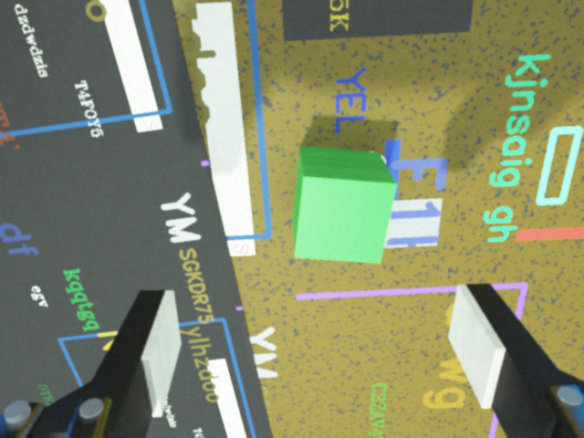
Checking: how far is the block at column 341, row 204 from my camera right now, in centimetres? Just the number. 17.1
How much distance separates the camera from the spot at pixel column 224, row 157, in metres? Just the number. 0.197
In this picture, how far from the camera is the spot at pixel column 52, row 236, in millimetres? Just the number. 210
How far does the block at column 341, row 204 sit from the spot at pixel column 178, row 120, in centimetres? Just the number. 7.3
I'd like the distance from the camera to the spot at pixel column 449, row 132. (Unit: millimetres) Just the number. 194
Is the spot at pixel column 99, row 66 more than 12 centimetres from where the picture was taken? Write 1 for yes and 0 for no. 1
